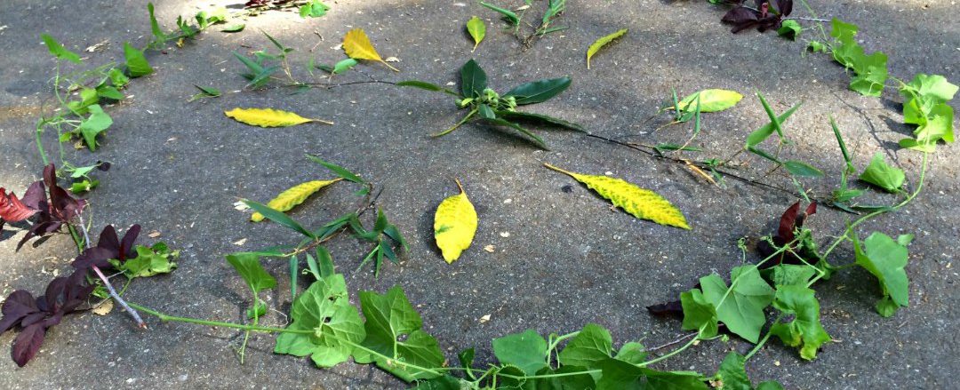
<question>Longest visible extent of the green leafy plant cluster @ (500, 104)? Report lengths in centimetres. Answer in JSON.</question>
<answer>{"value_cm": 24.4}</answer>
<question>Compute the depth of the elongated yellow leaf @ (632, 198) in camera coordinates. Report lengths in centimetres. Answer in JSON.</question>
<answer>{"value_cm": 107.8}</answer>
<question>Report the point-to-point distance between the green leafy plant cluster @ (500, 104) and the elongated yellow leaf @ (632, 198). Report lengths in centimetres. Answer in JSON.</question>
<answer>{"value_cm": 24.7}</answer>
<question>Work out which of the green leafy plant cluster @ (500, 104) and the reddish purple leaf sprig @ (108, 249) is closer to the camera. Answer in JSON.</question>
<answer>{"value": "reddish purple leaf sprig"}</answer>
